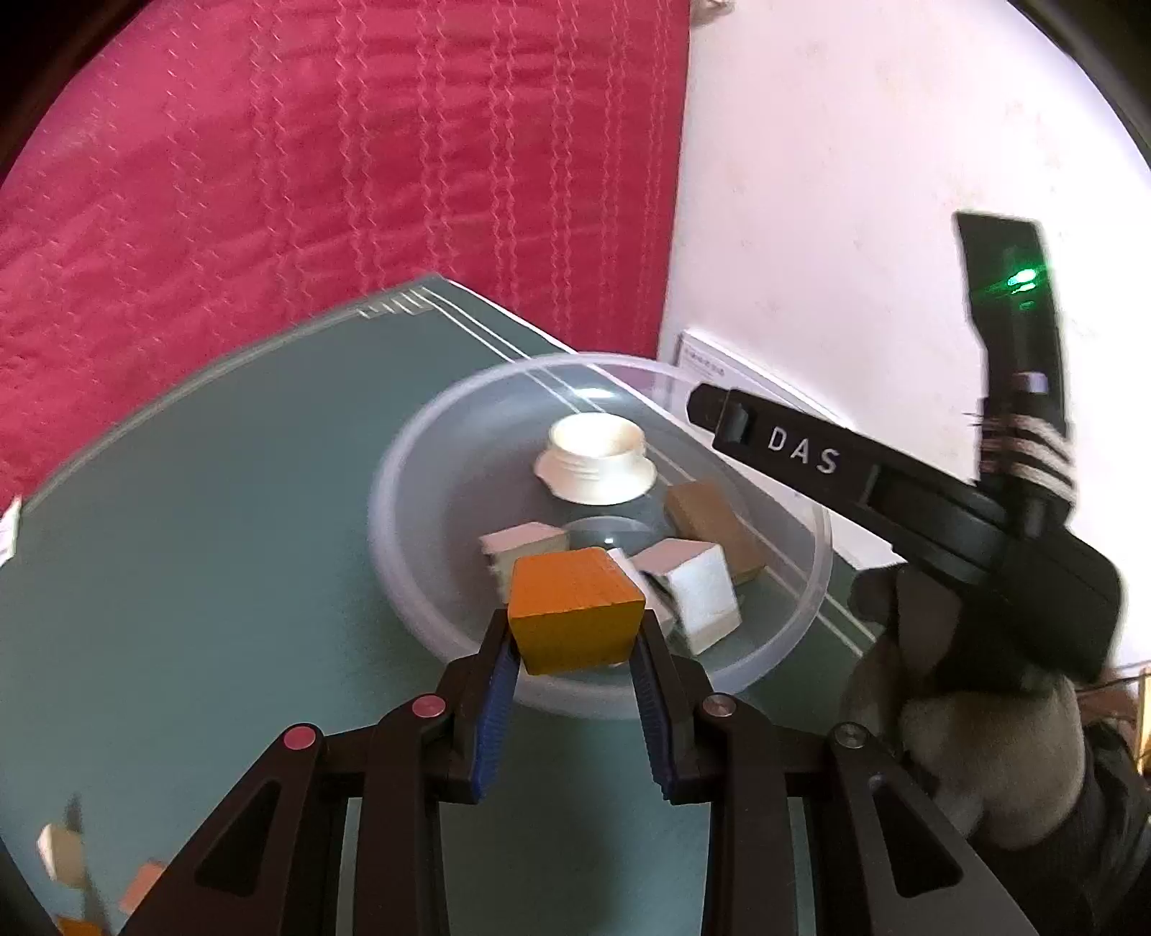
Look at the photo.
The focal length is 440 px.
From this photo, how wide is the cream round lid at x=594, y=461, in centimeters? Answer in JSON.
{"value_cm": 6.1}

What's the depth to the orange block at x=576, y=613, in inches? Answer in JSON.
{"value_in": 3.8}

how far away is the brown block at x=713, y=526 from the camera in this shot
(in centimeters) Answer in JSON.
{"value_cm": 21.1}

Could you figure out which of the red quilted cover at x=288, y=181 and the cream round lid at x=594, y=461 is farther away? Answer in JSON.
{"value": "red quilted cover"}

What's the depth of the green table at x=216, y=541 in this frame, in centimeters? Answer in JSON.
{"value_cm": 20.4}

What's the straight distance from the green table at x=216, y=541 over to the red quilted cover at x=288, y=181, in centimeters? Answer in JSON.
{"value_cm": 40.5}

